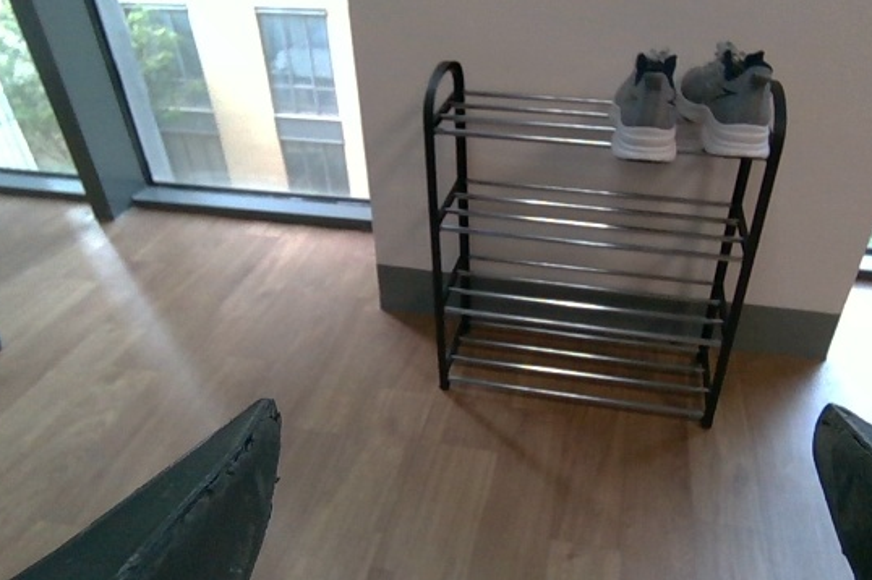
What would you say the width of the shoe at x=726, y=98 is? 120 mm
